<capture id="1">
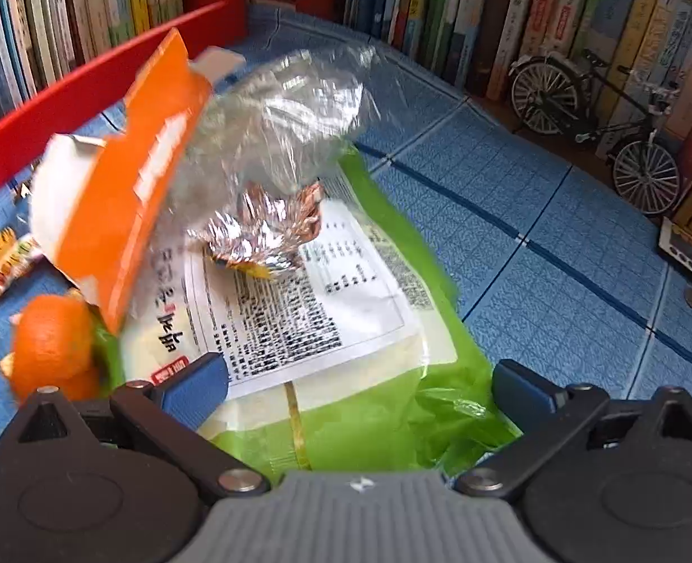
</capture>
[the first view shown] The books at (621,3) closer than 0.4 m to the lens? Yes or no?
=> Yes.
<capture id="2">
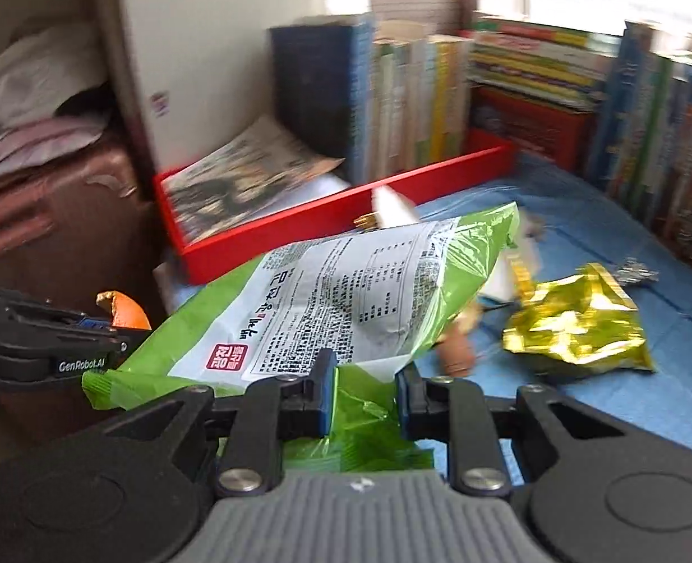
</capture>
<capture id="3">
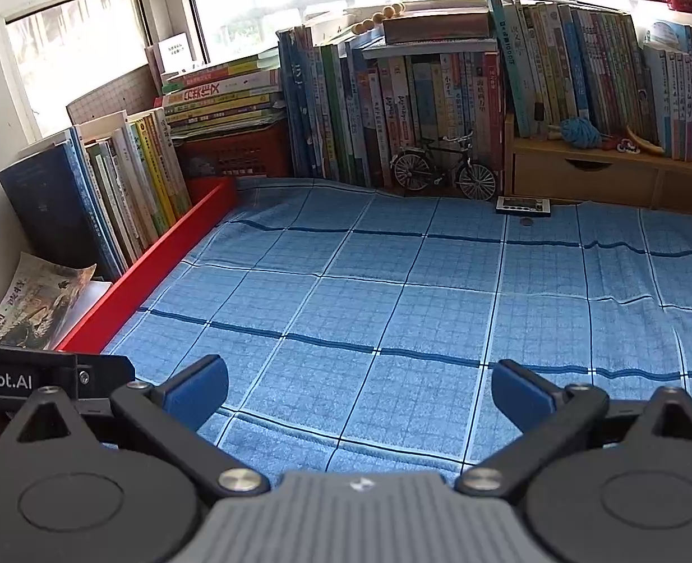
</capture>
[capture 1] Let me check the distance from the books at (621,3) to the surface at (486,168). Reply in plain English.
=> They're about 0.183 m apart.
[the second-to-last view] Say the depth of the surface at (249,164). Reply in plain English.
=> It's about 0.573 m away.
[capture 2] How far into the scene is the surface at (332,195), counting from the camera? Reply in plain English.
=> The surface at (332,195) sits about 0.494 m away.
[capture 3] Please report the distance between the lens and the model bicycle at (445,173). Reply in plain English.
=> The camera is 0.624 m from the model bicycle at (445,173).
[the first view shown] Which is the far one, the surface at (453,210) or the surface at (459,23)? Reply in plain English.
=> The surface at (459,23), I'd say.
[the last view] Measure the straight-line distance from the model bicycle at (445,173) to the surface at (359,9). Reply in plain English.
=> Roughly 0.369 m in a straight line.
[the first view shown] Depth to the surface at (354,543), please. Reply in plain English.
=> Roughly 0.045 m.
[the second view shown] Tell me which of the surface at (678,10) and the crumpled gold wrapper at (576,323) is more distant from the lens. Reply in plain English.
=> I think the surface at (678,10).
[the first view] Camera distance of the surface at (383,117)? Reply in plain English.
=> Roughly 0.309 m from the viewpoint.
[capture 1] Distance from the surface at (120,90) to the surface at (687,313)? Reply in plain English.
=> Close to 0.502 m.
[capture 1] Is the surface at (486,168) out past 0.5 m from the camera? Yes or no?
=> No.
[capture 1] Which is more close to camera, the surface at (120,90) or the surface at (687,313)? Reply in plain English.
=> The surface at (687,313), it seems.
